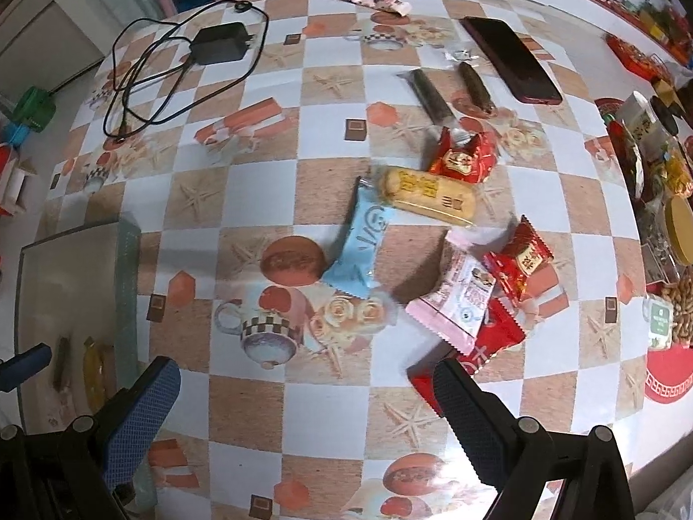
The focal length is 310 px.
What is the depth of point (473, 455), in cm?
6.9
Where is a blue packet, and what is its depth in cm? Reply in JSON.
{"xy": [350, 273], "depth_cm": 23.1}
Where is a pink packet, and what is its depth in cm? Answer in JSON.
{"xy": [452, 311], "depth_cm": 19.7}
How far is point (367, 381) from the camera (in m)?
0.224
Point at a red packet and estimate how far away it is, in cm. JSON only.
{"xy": [525, 253], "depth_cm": 19.2}
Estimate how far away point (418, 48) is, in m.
0.279
